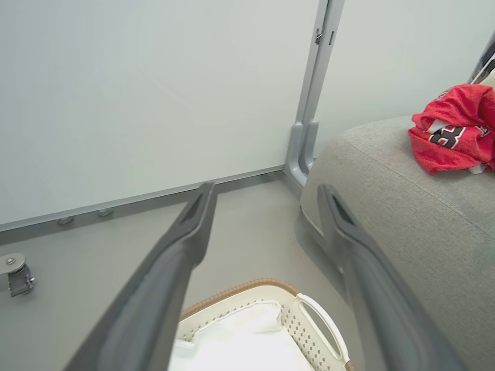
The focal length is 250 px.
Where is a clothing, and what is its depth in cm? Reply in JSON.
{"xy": [476, 129], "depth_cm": 39.8}
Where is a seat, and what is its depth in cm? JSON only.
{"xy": [444, 248], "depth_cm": 38.5}
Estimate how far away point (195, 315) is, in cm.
40.9
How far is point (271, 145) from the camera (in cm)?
82.9
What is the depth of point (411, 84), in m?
0.997
